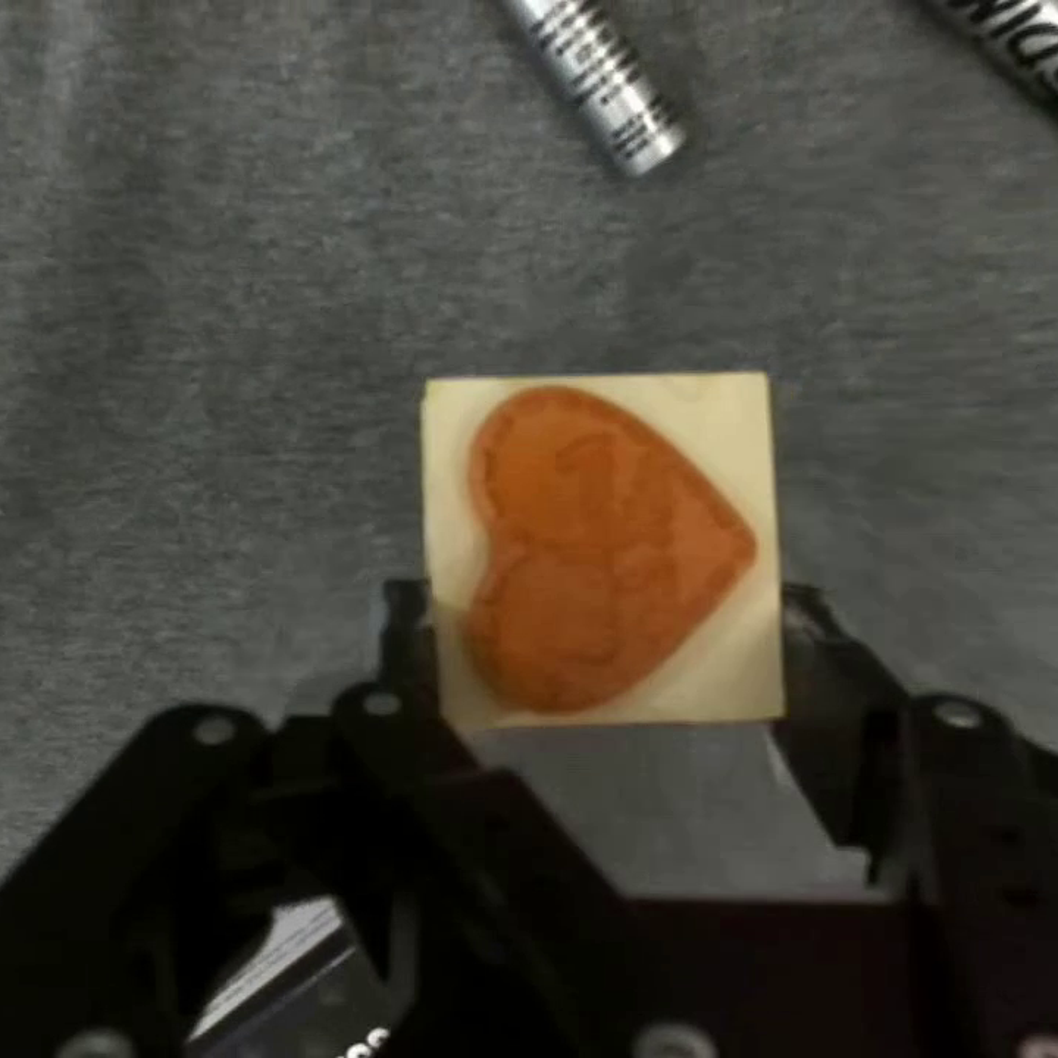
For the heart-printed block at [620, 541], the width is 1.6 inches.
